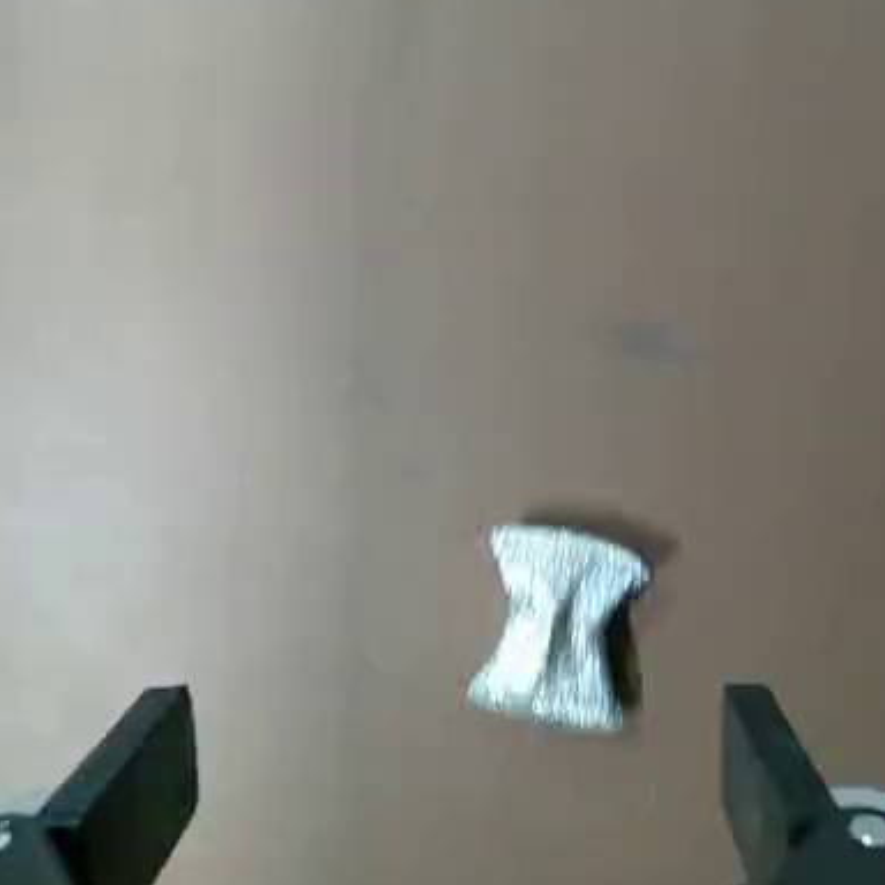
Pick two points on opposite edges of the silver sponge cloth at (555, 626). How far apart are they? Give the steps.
True span ≈ 11.6 cm
Endpoints: (538, 719), (574, 531)
Span in pixels = √((574 − 538)² + (719 − 531)²) = 191 px
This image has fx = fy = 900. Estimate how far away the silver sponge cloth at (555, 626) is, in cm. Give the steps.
Depth = focal length × true span ÷ span in pixels = 900 × 11.6 ÷ 191 = 54.7 cm
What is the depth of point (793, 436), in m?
0.512
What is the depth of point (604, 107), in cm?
50.5
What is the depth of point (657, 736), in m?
0.535
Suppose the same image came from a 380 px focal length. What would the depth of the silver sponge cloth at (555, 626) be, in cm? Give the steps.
Depth = focal length × true span ÷ span in pixels = 380 × 11.6 ÷ 191 = 23.1 cm
